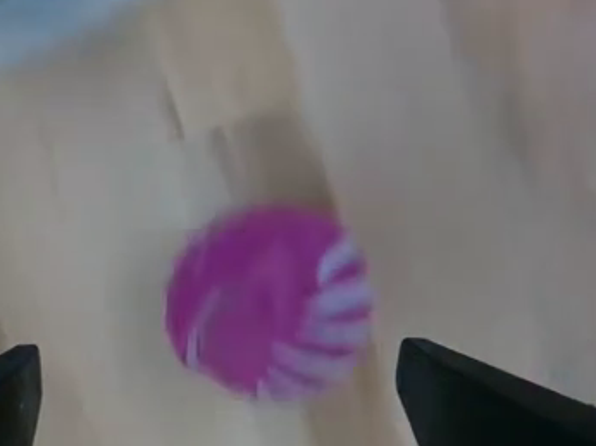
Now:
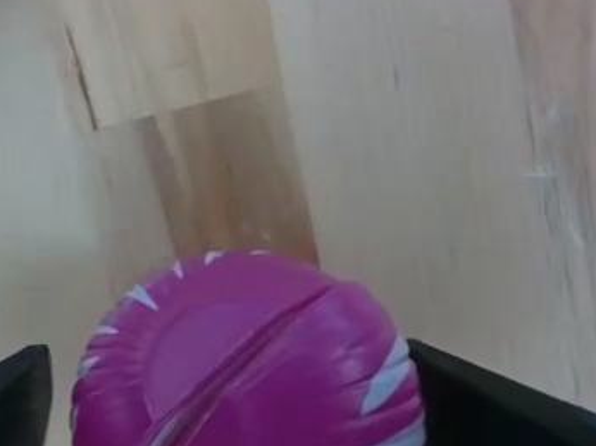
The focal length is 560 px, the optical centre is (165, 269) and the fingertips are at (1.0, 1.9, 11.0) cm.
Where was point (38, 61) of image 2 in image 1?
[145, 101]
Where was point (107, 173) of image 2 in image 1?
[190, 167]
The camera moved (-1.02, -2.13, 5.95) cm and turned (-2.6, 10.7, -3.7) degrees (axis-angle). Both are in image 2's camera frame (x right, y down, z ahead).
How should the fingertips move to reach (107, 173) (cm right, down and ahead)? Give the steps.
In image 1: (190, 167)
Lens distortion: small
Corrected for the turn = (190, 167) rotated by (2.6, -10.7, 3.7) degrees = (92, 138)
Shift in y = 138 - 173 = -35 px
Pixels from centre = 138 - 269 = -131 px
Depth = (focal length · move down - pixels from centre · move ahead) / shift = (560 · (-2.13) - (-131) · 5.95) / (-35) = (-1192.8 - (-779.45)) / (-35) = -413.35 / (-35) = 11.8 cm
Right of the camera = (x - centre x) · depth / focal length = (107 - 165) · 11.8 / 560 = -1.2 cm
Down from the camera = (y - centre y) · depth / focal length = (173 - 269) · 11.8 / 560 = -2.0 cm
Offset = (right, down, depth) - fingertips = (-1.2, -2.0, 11.8) - (1.0, 1.9, 11.0) = (-2.2, -3.9, 0.8) cm
Would the fingertips close on that exact spot? no
